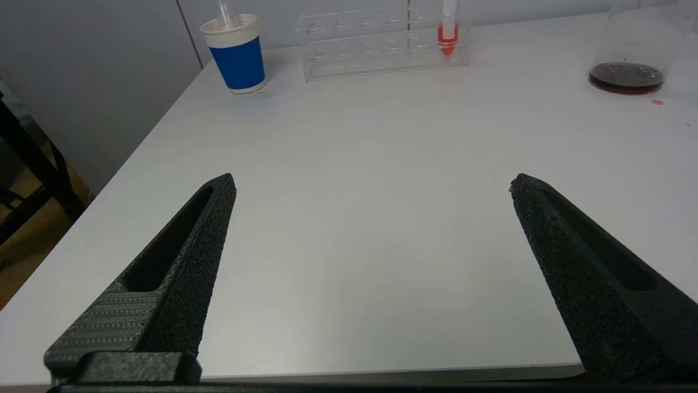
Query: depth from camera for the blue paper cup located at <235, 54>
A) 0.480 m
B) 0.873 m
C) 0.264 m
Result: A
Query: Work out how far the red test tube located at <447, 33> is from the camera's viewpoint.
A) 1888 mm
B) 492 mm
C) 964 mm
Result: B
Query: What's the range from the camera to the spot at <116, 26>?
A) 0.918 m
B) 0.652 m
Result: B
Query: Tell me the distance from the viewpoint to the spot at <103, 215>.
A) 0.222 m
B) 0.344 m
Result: B
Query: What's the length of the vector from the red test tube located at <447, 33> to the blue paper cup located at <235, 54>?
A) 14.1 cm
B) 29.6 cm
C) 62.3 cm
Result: B
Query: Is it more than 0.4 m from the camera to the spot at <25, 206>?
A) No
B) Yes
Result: B
